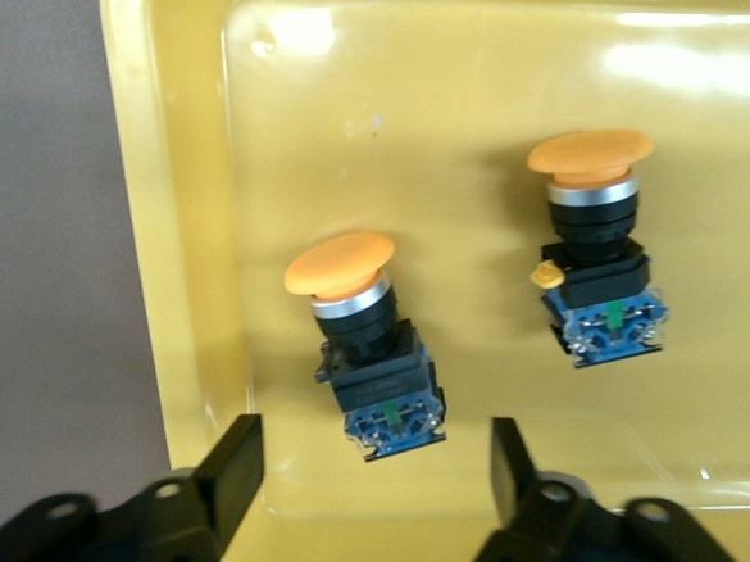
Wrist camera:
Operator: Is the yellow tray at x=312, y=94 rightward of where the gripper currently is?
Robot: no
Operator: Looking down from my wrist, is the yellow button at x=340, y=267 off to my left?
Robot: yes
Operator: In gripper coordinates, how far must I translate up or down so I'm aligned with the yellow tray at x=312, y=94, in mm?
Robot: up by 114 millimeters
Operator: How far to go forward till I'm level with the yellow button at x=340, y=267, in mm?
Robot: 5 millimeters
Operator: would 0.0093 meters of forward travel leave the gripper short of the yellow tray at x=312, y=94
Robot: yes
